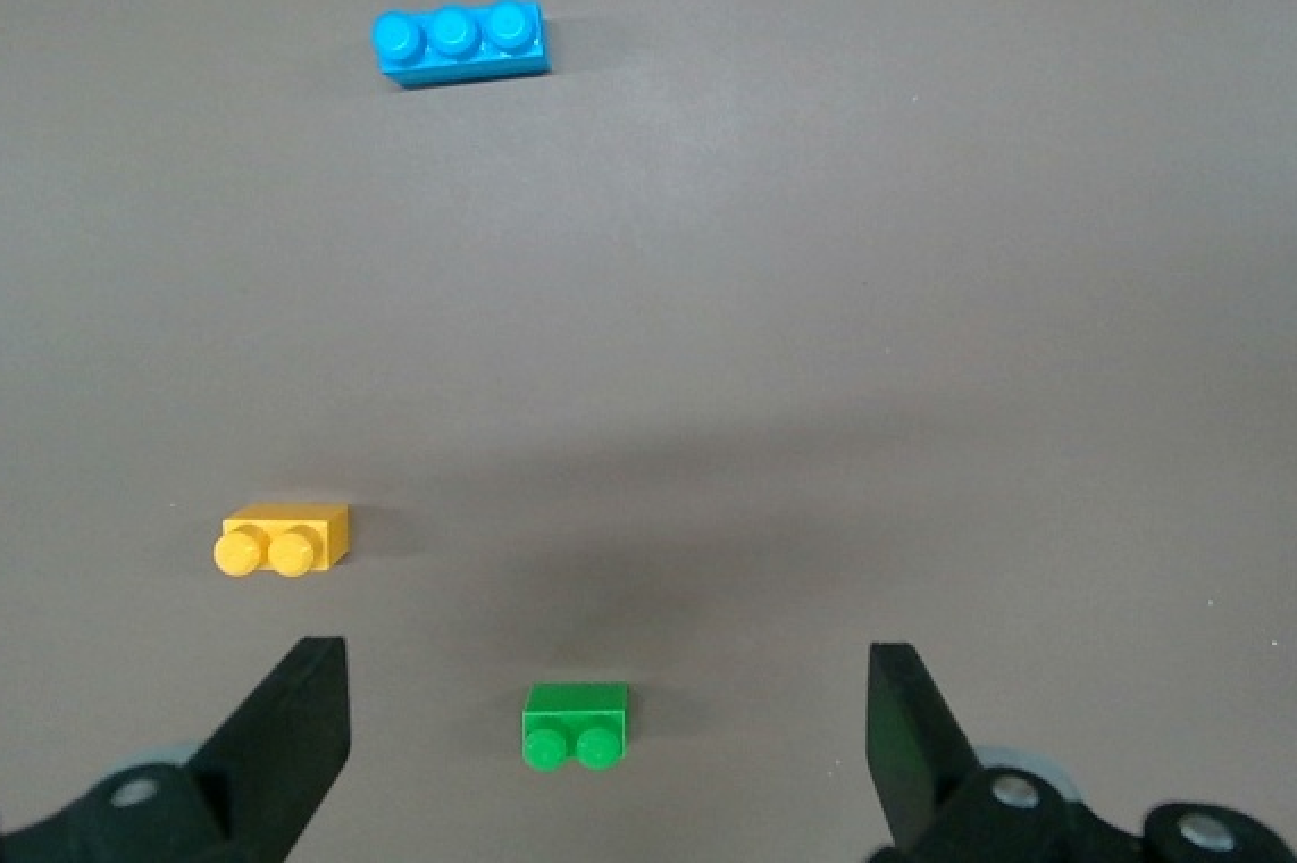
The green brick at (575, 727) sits 0.53 meters from the camera.
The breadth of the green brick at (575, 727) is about 0.06 meters.
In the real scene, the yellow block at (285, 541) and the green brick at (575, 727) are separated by 0.20 meters, point to point.
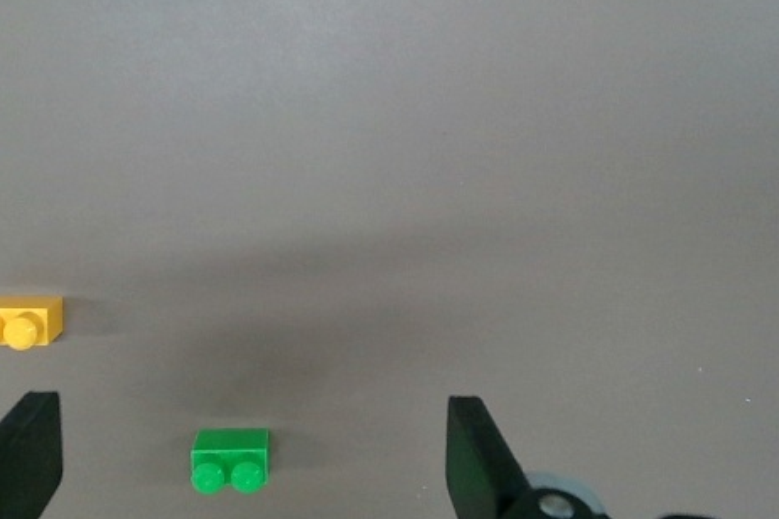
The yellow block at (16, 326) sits 0.51 meters from the camera.
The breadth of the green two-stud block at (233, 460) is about 0.06 meters.
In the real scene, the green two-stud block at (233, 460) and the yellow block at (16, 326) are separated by 0.21 meters, point to point.
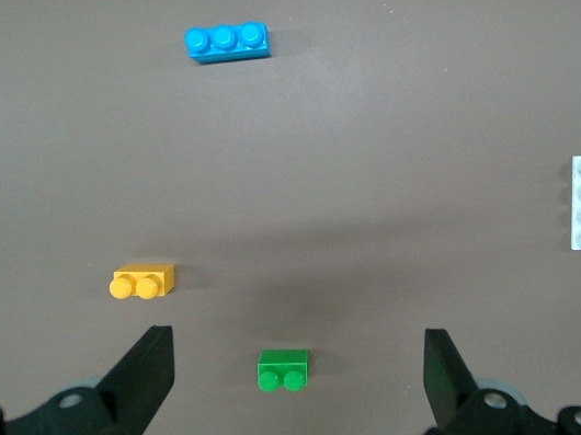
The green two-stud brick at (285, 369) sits 0.53 meters from the camera.
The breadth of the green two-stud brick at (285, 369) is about 0.06 meters.
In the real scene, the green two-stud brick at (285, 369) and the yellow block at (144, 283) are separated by 0.21 meters, point to point.
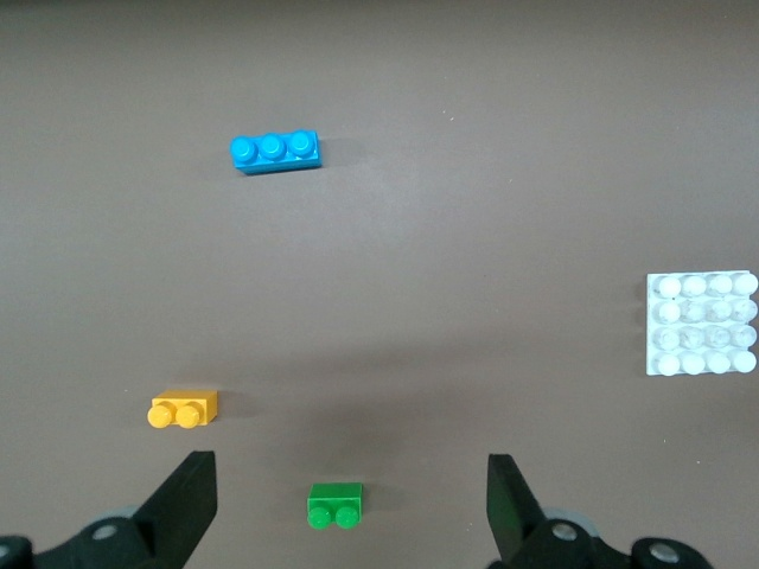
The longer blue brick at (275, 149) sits 0.49 meters from the camera.
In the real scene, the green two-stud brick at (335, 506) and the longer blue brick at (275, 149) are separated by 0.41 meters, point to point.
